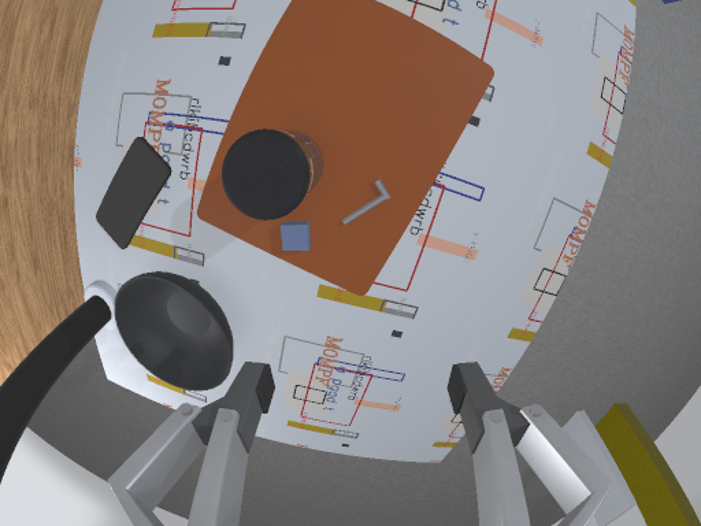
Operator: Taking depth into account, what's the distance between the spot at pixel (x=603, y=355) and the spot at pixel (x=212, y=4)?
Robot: 212.4 cm
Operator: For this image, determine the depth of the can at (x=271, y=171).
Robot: 22.3 cm
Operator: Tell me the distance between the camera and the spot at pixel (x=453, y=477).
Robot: 175.8 cm
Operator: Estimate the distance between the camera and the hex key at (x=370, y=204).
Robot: 33.6 cm
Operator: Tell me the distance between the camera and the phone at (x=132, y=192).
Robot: 32.9 cm
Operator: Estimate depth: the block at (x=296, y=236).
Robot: 34.2 cm
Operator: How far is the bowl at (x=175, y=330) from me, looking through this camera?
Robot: 41.8 cm
